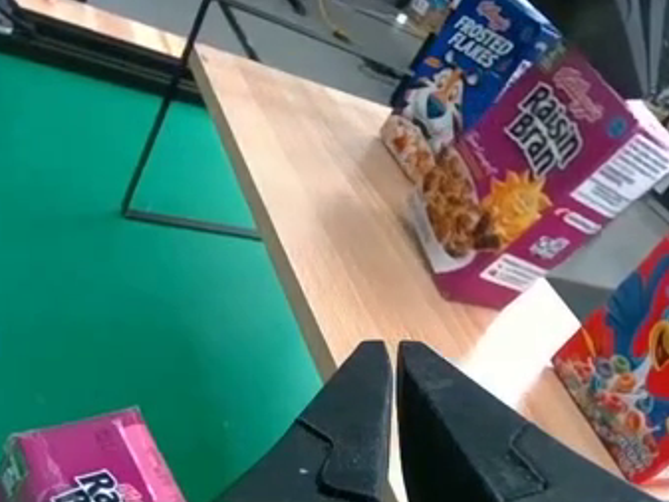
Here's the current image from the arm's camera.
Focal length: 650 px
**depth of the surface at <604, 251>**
360.3 centimeters

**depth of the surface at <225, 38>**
329.8 centimeters

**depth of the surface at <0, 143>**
48.6 centimeters

